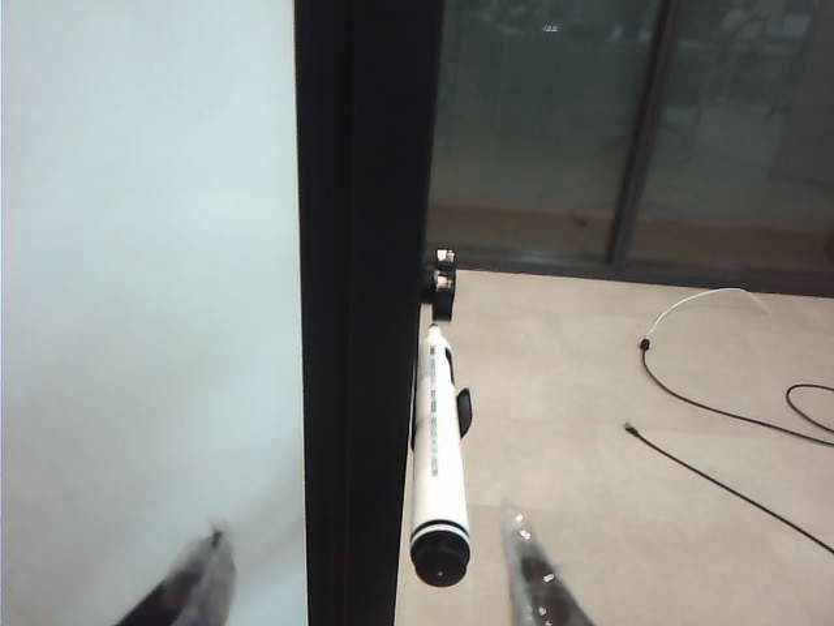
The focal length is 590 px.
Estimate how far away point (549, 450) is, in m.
1.422
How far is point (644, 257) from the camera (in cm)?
225.6
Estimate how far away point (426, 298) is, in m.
0.174
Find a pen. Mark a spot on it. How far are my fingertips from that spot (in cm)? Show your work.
Where the fingertips would meet: pixel (369, 542), depth ≈ 9.6 cm
Pen: pixel (439, 450), depth ≈ 17.5 cm
Forward = object depth - fingertip depth = 17.5 - 9.6 = 7.9 cm
Right of the fingertips ≈ 1.3 cm
Down from the fingertips ≈ 0.4 cm
Total distance = √(forward² + right² + down²) = √(7.9² + 1.3² + 0.4²) = 8.0 cm
